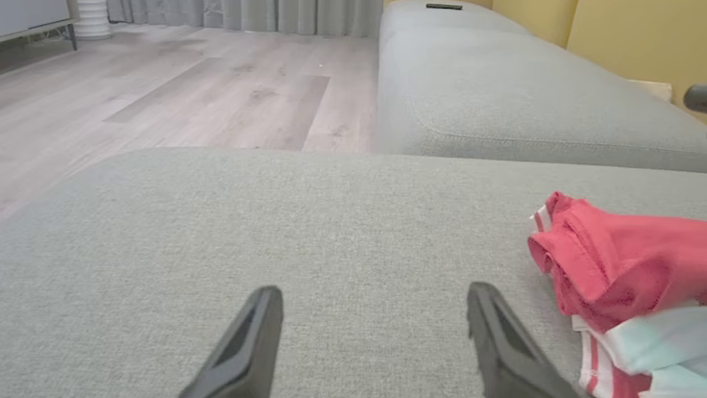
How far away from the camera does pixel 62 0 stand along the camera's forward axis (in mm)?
2672

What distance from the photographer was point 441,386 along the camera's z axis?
22.2cm

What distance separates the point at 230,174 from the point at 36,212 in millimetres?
161

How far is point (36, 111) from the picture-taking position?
5.876ft

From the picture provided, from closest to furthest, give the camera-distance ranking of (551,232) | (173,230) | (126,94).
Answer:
(551,232) → (173,230) → (126,94)

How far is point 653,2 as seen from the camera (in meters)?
1.133

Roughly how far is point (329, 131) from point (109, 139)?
725mm

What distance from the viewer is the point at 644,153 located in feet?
2.314

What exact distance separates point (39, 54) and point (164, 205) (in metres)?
2.905

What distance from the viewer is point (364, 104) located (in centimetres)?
209.8

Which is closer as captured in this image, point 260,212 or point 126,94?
point 260,212

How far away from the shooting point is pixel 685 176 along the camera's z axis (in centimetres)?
48.2

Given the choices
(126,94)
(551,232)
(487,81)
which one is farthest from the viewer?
(126,94)

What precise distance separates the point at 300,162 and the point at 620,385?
352 millimetres

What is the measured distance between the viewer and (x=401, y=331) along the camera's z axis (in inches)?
9.97

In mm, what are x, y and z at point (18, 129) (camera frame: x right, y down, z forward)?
(-1118, -231, 1617)

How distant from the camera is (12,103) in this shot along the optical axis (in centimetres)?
185.8

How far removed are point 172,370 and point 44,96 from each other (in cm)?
215.5

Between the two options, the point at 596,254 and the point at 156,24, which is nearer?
the point at 596,254

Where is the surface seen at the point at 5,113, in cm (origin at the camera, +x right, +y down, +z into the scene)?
(-125.8, -30.6, 175.2)

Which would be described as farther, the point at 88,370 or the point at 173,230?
the point at 173,230

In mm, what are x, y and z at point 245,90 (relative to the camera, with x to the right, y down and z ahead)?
(-482, -478, 2188)

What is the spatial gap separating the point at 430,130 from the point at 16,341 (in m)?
0.606
